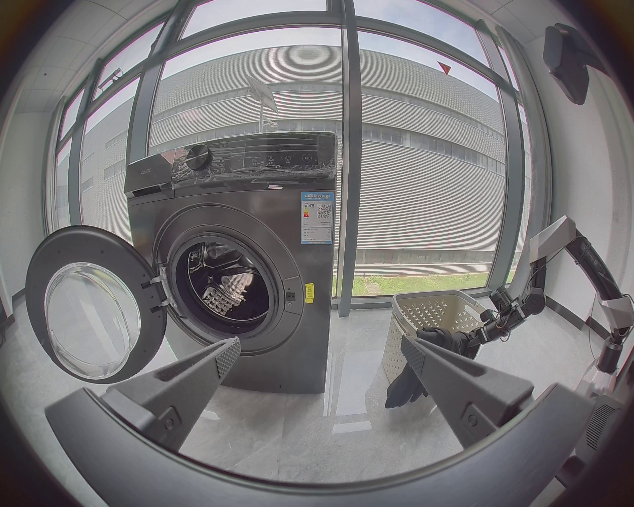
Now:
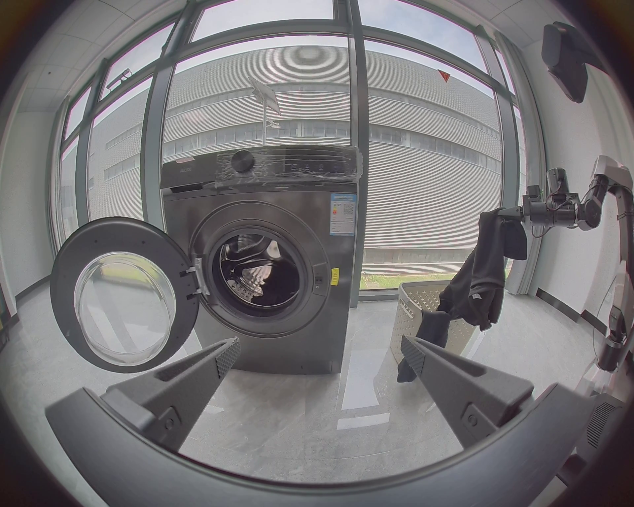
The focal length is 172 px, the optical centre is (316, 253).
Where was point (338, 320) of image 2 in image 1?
[317, 341]
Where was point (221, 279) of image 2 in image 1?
[190, 289]
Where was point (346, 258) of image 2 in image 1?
[322, 271]
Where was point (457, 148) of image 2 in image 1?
[459, 145]
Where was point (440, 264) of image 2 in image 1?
[440, 265]
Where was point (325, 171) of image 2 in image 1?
[293, 164]
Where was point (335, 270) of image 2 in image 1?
[309, 286]
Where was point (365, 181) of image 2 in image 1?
[357, 179]
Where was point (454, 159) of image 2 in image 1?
[456, 157]
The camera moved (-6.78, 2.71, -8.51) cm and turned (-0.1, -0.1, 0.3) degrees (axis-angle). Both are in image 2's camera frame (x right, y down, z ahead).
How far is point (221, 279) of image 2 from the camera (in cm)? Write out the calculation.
In image 1: (190, 289)
Lens distortion: too large to triangulate
Depth by eye ≈ 55.2 cm
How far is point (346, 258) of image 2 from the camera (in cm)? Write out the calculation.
In image 1: (322, 271)
Lens distortion: small
Corrected for the turn = (322, 271) rotated by (0.1, 0.1, -0.3) degrees = (322, 271)
Parallax in x = 322 − 346 = -24 px
Pixels from centre = 322 − 316 = 6 px
Depth = (focal length × move right − pixels from centre × move ahead) ÷ parallax = (172 × (-6.78) − 6 × (-8.51)) ÷ (-24) = (-1166.16 − (-51.06)) ÷ (-24) = -1115.1 ÷ (-24) = 46.5 cm
